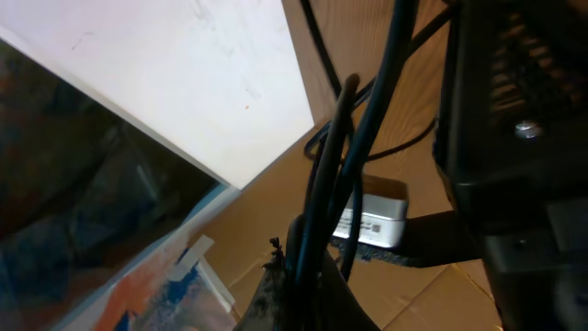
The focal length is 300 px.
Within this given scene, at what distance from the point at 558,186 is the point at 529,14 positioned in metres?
0.057

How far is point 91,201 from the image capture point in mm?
1059

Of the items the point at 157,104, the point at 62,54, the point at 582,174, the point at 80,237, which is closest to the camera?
the point at 582,174

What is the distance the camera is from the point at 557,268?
0.086 metres

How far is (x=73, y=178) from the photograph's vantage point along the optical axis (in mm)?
1098

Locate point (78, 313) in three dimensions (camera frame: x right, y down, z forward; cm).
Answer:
(-67.6, 47.3, 93.8)

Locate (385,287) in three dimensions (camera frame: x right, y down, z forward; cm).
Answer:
(27.6, 36.1, 87.1)

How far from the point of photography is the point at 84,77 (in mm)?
450

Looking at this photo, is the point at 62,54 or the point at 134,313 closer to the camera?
the point at 62,54

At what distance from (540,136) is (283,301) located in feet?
0.313

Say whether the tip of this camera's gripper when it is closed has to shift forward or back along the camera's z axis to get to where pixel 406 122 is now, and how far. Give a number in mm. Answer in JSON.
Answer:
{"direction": "forward", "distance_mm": 403}

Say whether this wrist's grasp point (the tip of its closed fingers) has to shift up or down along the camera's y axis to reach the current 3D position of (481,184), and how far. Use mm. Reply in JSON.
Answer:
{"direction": "up", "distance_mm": 28}

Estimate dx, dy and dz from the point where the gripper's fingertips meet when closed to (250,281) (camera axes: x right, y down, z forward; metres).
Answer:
(-0.124, 0.322, 0.808)

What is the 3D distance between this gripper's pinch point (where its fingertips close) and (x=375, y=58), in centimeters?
41.2

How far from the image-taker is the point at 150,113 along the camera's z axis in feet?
1.884

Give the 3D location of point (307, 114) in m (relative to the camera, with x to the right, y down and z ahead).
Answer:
(0.051, -0.160, 0.962)

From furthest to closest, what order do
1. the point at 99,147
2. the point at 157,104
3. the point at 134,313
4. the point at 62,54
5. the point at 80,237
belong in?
1. the point at 99,147
2. the point at 80,237
3. the point at 134,313
4. the point at 157,104
5. the point at 62,54

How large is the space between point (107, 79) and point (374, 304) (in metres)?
0.854

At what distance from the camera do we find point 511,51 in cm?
10.1

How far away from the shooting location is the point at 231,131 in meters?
0.772

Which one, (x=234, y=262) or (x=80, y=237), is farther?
(x=80, y=237)

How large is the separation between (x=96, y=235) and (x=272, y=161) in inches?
25.88

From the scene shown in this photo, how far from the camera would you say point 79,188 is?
42.57 inches

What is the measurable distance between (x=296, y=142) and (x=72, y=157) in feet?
2.822

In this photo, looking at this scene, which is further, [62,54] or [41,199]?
[41,199]

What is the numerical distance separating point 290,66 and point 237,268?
2.019 ft

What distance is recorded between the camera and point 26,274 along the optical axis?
39.54 inches
